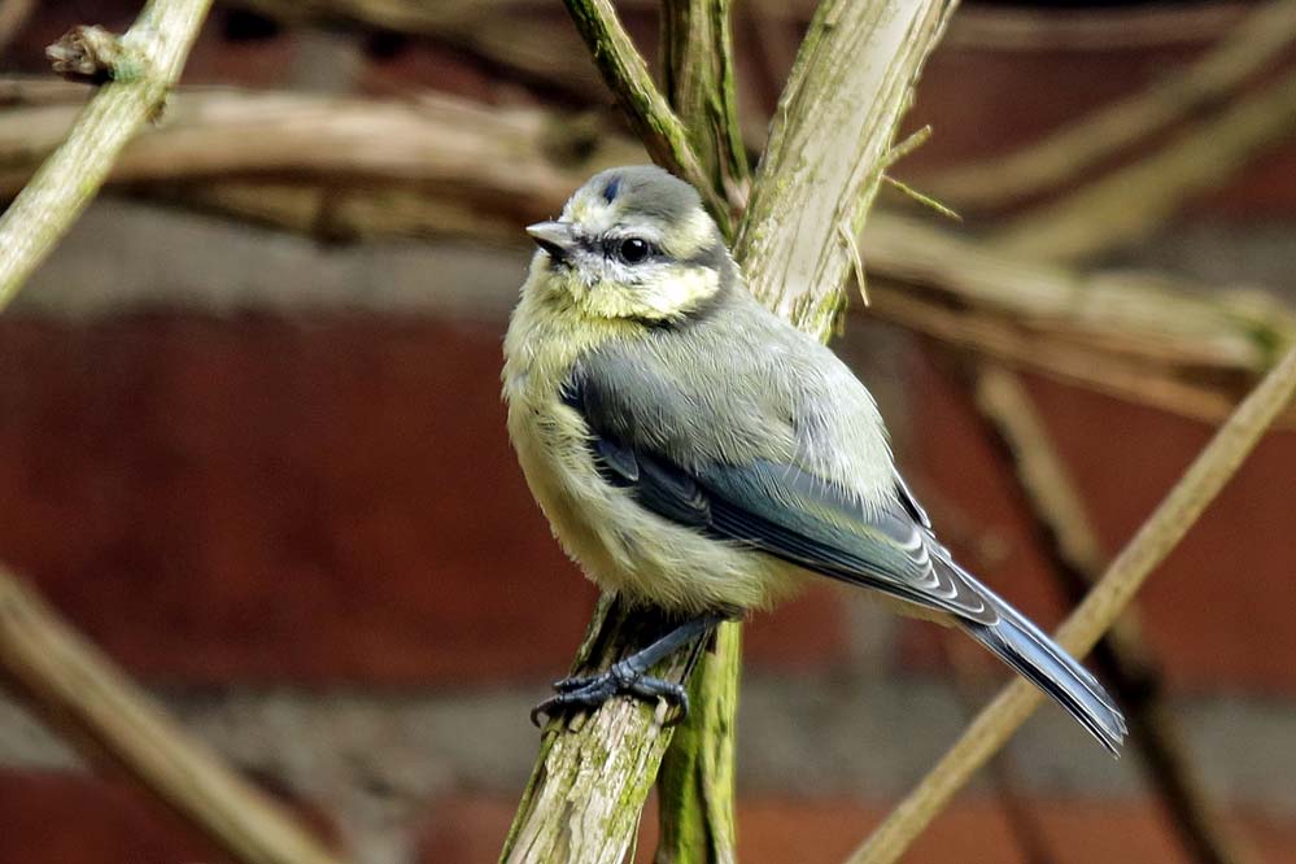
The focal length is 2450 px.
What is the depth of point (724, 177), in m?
0.322
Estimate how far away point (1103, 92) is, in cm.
43.8
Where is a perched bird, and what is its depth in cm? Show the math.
Position in the image: (716, 446)
Opposite edges: (529, 270), (1116, 747)
Apparent size = sqrt((1116 - 529)^2 + (747 - 270)^2) = 756 px
Actual size ≈ 10.5 cm
Depth = focal length * actual size / apparent size = 2450 * 10.5 / 756 = 34.0 cm
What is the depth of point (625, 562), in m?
0.333
